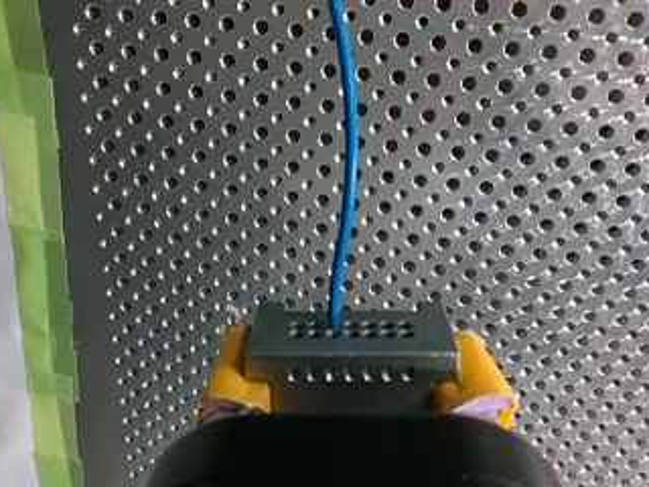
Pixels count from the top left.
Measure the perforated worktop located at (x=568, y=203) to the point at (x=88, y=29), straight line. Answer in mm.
304 mm
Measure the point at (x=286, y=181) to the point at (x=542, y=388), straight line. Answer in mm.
231 mm
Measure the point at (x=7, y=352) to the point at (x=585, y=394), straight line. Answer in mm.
442 mm
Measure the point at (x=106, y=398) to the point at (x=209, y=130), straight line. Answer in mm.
248 mm
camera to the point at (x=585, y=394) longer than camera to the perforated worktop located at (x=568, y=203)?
yep
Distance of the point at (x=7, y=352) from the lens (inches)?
19.4 in
